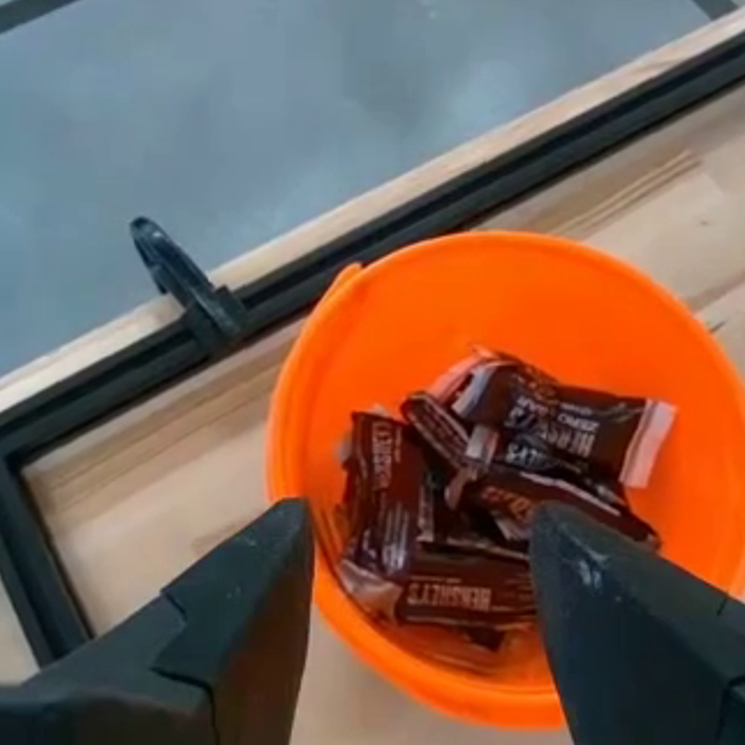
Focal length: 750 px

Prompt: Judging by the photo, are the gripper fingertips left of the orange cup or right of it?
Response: left

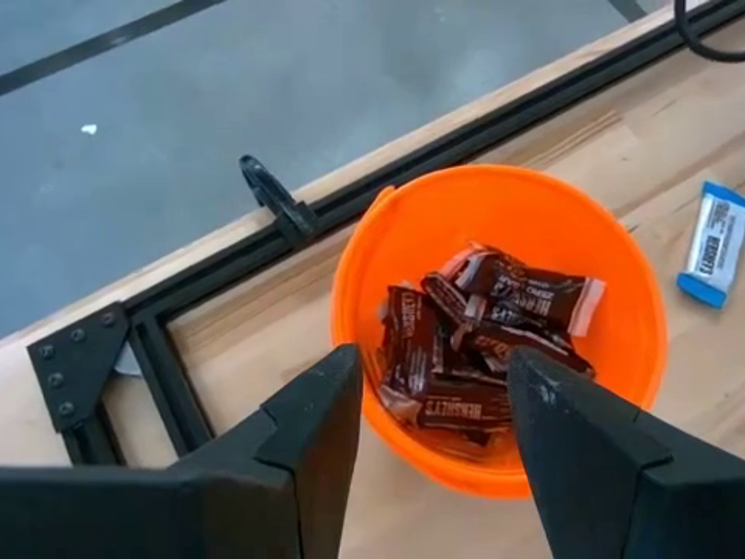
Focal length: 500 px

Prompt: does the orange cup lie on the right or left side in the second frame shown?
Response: right

